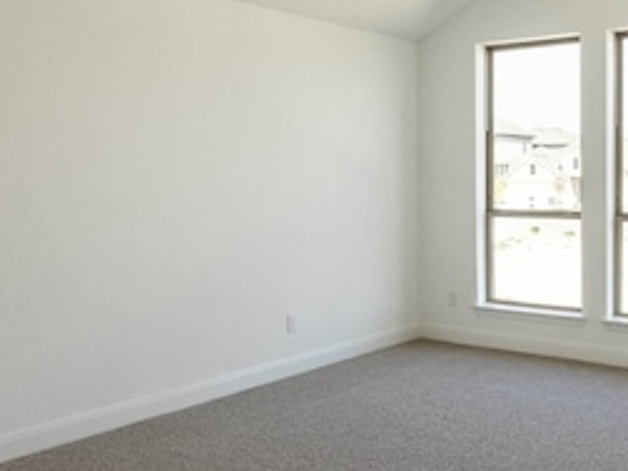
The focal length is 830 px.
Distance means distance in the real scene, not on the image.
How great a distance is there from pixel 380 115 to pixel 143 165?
2144mm

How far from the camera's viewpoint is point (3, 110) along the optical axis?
4.06m

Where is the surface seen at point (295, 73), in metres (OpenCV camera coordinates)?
(-0.12, -1.09, 5.54)

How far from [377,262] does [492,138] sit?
132 cm

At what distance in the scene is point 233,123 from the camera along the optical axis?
16.9 feet

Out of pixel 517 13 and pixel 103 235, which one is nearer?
pixel 103 235

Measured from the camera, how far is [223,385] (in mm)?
5136

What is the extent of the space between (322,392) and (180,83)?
202cm

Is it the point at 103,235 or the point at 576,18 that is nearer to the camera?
the point at 103,235

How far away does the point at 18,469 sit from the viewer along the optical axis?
4.02m

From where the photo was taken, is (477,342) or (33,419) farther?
(477,342)

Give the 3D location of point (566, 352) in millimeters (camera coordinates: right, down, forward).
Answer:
(1803, 828, 5814)

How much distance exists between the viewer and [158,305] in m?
4.81

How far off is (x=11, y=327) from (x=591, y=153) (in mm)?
3817

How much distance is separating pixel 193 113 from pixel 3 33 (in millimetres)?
1191

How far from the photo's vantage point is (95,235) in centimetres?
449

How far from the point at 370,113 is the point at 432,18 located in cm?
89

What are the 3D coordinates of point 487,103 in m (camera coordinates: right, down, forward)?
(1.35, -1.03, 6.29)

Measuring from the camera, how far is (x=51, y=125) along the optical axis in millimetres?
4254

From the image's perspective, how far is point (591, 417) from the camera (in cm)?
444

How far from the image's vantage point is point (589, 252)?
572cm
